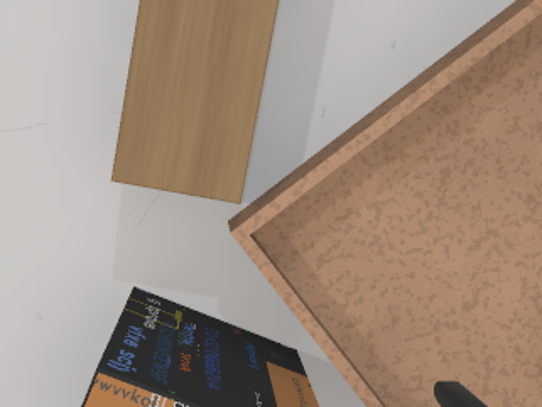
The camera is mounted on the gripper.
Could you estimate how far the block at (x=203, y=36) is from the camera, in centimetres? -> 17.5cm
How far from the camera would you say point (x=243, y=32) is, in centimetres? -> 17.6cm
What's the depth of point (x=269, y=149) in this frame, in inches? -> 8.2in
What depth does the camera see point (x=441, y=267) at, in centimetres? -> 21.8cm
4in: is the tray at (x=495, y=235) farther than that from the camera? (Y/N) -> Y
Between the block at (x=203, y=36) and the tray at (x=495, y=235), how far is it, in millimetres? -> 125mm
